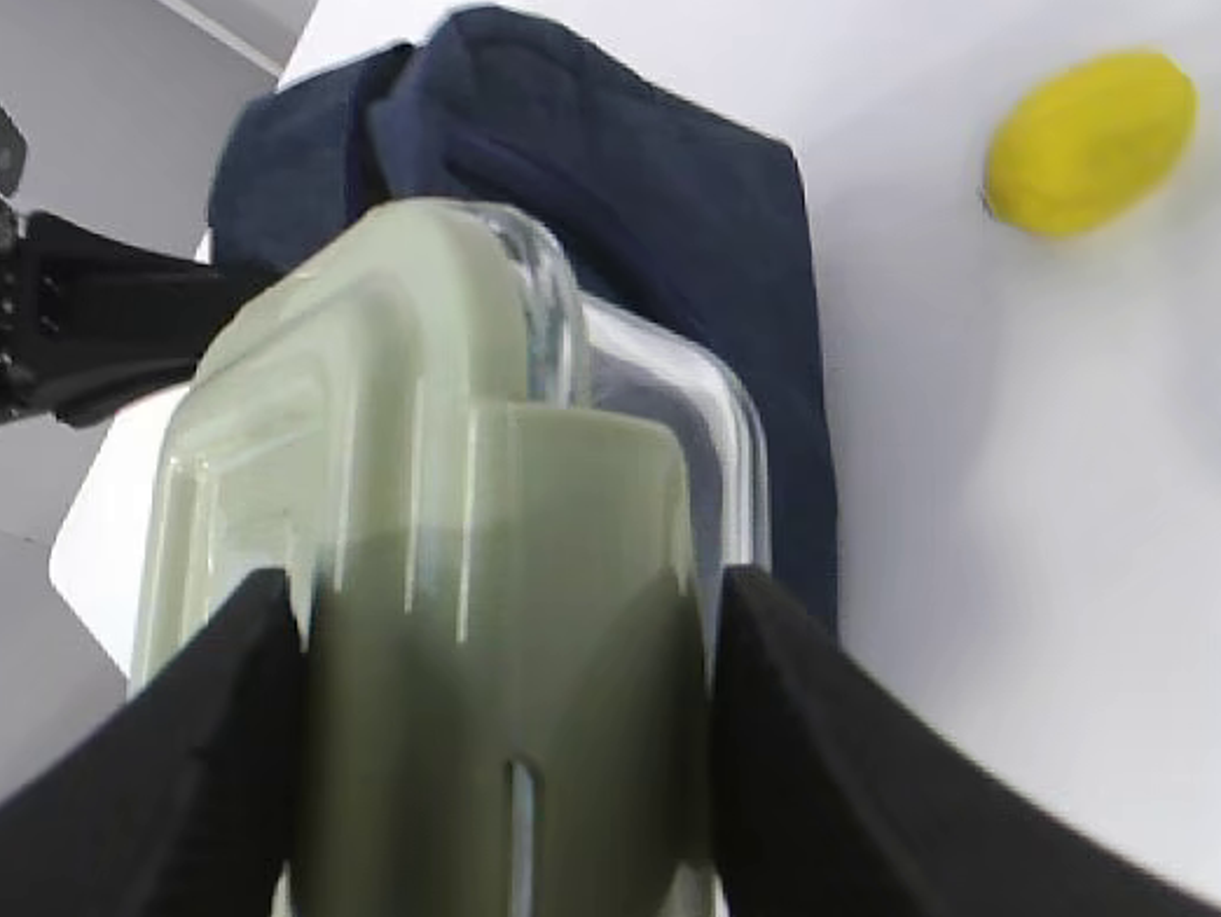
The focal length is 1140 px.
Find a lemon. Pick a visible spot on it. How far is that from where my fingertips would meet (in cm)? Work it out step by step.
Where the fingertips would meet: at (501, 644), depth ≈ 12.1 cm
Lemon: at (1093, 141), depth ≈ 36.2 cm
Ahead = object depth - fingertip depth = 36.2 - 12.1 = 24.1 cm
Right of the fingertips ≈ 18.3 cm
Down from the fingertips ≈ -10.7 cm
Total distance = √(ahead² + right² + down²) = √(24.1² + 18.3² + (-10.7)²) = 32.1 cm
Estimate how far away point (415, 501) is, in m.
0.110
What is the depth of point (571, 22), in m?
0.656
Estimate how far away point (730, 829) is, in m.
0.106
